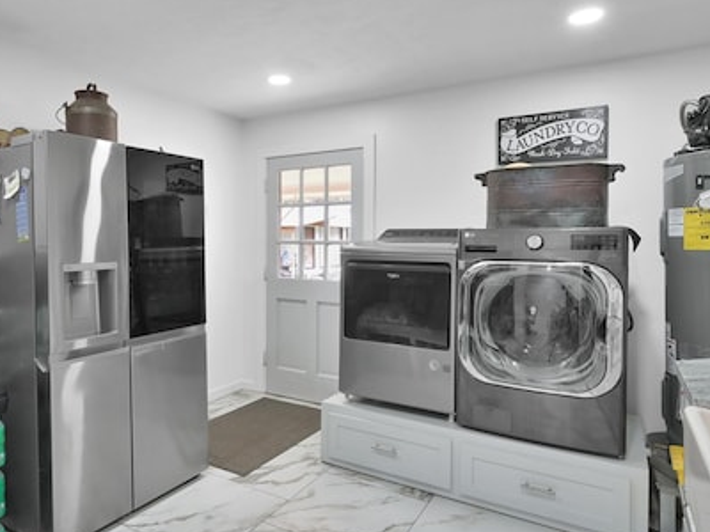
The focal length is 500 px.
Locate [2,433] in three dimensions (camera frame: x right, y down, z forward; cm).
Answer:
(-141, 67, 188)

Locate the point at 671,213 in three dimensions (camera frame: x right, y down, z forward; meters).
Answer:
(1.34, -0.23, 2.31)

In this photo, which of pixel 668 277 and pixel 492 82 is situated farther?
pixel 492 82

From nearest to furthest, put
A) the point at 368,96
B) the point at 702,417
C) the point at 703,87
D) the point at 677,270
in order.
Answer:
the point at 702,417 < the point at 677,270 < the point at 703,87 < the point at 368,96

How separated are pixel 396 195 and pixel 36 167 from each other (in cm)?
242

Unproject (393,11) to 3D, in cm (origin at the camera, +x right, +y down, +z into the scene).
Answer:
(17, -119, 235)

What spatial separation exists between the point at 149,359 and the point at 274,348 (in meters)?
1.85

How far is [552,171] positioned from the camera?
8.38 feet

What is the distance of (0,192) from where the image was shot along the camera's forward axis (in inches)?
79.8

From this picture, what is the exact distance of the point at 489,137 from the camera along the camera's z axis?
11.3 ft

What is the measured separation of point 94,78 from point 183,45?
2.59ft

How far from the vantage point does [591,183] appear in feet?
8.28

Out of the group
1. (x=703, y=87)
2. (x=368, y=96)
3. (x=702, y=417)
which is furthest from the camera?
(x=368, y=96)

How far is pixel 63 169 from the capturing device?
6.45 ft

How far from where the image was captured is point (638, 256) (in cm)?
310

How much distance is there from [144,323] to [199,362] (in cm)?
46

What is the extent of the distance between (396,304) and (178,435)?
4.49 feet

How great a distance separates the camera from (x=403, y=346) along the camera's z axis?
2.81 meters

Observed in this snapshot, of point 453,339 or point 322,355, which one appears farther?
point 322,355

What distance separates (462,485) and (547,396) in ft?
2.06

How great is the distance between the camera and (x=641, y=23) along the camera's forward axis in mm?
2596

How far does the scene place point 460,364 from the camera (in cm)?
267

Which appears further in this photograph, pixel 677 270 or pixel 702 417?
pixel 677 270
